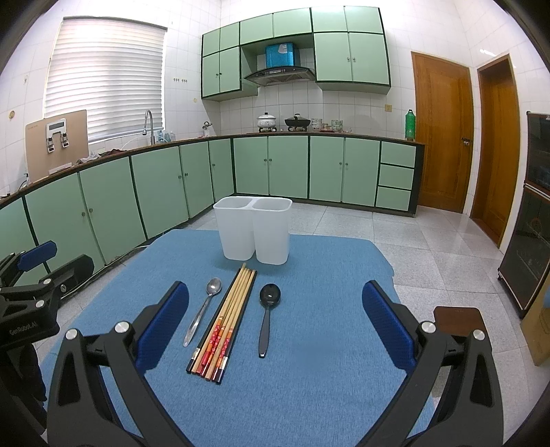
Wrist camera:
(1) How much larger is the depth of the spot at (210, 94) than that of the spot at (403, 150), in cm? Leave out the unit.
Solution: 61
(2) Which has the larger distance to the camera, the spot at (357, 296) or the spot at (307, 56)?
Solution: spot at (307, 56)
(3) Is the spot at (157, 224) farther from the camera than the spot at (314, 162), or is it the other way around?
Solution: spot at (314, 162)
